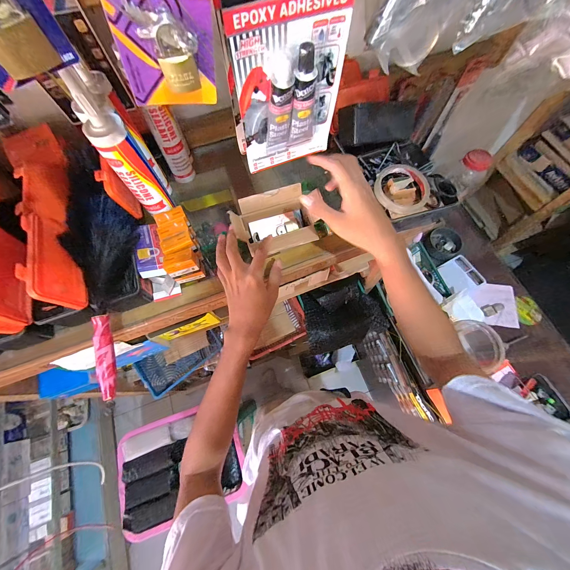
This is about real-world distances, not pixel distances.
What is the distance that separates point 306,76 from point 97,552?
70.00 inches

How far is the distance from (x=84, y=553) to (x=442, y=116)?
2.16 metres

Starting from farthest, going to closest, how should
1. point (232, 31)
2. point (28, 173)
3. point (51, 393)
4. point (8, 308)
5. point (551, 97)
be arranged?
1. point (551, 97)
2. point (51, 393)
3. point (28, 173)
4. point (8, 308)
5. point (232, 31)

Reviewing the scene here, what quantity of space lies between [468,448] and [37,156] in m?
0.78

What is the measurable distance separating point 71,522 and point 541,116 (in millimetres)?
2589

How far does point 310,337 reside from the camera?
2.578ft

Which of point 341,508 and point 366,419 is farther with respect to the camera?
point 366,419

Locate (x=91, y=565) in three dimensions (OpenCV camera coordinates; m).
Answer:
(-0.822, 1.190, 1.043)

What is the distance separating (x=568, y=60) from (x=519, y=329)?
2.678ft

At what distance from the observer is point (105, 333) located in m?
0.36

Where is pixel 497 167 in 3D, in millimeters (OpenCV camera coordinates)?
(1005, -559, 1166)

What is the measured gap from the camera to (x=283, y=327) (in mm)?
871

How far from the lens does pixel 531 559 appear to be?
163 millimetres

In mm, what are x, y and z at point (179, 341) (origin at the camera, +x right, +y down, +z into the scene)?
(-376, 201, 879)

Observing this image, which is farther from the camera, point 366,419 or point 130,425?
point 130,425

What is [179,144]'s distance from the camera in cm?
48.4

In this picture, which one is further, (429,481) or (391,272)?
(391,272)

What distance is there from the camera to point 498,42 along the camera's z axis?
2.013 ft

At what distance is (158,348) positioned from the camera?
65.8 cm

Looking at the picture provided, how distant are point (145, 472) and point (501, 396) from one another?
1045 millimetres

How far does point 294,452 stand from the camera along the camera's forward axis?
1.237 feet

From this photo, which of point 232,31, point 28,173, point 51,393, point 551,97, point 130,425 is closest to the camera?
point 232,31

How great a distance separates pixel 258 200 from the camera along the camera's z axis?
16.93 inches
